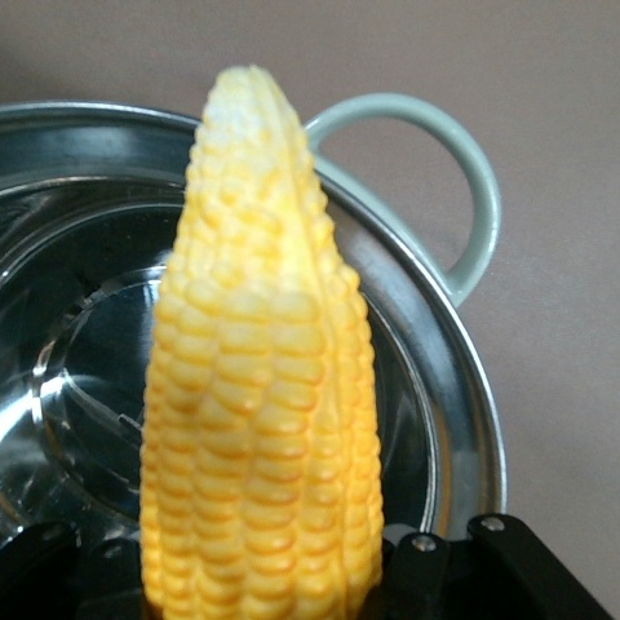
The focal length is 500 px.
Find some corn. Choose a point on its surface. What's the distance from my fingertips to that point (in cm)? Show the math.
Where the fingertips would meet: at (282, 494), depth ~ 16.4 cm
Corn: at (262, 363), depth ~ 9.8 cm
Ahead = object depth - fingertip depth = 9.8 - 16.4 = -6.6 cm
Right of the fingertips ~ 0.0 cm
Down from the fingertips ~ -5.0 cm
Total distance = sqrt(ahead**2 + right**2 + down**2) = sqrt((-6.6)**2 + 0.0**2 + (-5.0)**2) = 8.3 cm
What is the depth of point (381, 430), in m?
0.187
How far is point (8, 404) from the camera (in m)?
0.228
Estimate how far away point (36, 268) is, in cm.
21.3
